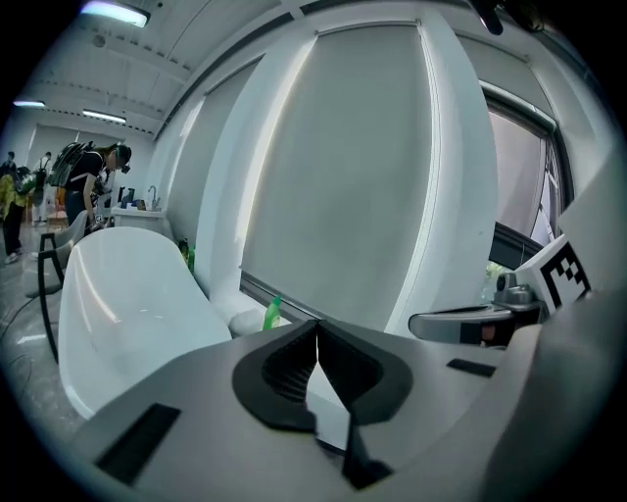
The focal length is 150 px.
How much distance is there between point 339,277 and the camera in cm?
51.7

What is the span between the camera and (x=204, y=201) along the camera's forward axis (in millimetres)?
636

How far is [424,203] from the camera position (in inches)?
15.45

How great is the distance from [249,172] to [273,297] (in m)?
0.694

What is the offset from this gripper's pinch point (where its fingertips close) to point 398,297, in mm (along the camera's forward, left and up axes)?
(320, -265, -102)

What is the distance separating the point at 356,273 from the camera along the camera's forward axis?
0.492m

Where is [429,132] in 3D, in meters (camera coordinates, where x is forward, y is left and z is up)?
(0.360, -0.408, 0.414)

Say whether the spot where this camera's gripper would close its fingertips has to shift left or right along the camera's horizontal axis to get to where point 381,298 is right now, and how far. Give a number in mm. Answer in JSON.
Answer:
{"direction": "right", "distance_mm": 217}

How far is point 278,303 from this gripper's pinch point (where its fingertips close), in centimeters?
42.8

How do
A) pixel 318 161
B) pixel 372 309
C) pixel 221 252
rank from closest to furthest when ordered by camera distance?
pixel 372 309 < pixel 318 161 < pixel 221 252

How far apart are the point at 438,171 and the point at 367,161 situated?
0.817ft

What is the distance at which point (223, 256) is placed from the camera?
66.3cm

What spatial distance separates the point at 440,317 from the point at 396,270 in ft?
1.148

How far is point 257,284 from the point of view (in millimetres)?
924

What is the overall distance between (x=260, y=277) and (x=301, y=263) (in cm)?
25.0

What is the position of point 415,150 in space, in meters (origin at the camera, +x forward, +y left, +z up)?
(0.389, -0.347, 0.338)

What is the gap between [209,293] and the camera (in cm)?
63.5

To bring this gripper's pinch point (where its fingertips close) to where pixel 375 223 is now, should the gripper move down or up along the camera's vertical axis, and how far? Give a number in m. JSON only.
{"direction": "up", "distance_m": 0.141}

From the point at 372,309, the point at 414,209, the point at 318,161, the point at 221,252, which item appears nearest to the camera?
the point at 414,209

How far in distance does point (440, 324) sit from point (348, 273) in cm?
39.6

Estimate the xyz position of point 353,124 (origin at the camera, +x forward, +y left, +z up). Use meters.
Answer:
(0.476, -0.156, 0.503)

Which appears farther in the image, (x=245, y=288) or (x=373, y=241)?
(x=245, y=288)

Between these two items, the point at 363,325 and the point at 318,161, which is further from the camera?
the point at 318,161

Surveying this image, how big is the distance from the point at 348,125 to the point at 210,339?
0.969m

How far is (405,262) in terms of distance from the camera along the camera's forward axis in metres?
0.423

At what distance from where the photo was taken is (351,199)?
0.495m

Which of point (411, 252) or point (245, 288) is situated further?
point (245, 288)
